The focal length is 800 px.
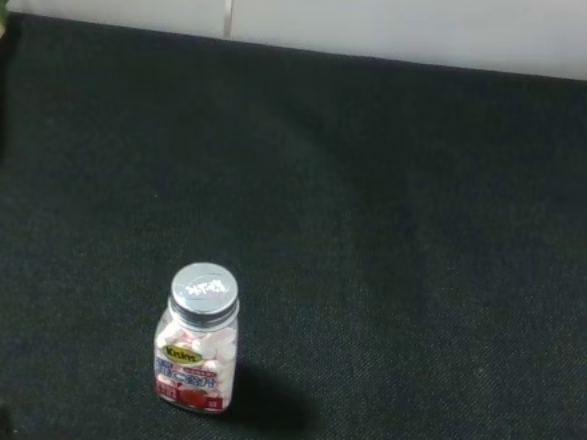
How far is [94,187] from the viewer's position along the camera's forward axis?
52.4cm

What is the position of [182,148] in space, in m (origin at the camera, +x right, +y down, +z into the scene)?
(-0.078, -0.050, 0.562)

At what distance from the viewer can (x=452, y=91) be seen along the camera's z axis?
65.4cm

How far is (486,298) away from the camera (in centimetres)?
50.1

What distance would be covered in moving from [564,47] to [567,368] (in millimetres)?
315

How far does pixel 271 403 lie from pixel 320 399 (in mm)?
27

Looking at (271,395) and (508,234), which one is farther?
(508,234)

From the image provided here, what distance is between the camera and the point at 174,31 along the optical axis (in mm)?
664

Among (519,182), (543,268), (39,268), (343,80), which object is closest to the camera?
(39,268)

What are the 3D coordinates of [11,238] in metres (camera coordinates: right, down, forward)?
(-0.169, 0.011, 0.485)

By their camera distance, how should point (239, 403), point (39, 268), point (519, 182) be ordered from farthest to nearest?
point (519, 182) > point (39, 268) > point (239, 403)

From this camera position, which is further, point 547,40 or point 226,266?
point 547,40

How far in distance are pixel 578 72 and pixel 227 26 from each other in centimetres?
29.9

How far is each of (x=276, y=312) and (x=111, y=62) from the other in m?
0.265

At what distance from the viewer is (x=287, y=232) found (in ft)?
1.700

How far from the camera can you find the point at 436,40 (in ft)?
2.198

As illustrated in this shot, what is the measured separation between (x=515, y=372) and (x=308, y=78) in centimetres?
29.2

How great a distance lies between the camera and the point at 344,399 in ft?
1.427

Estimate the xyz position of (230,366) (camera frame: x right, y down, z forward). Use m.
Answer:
(-0.031, 0.071, 0.390)

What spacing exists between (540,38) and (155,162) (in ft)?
1.109

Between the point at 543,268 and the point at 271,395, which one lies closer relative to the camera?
the point at 271,395

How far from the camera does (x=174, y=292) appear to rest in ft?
1.193

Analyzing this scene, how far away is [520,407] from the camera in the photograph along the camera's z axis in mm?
446
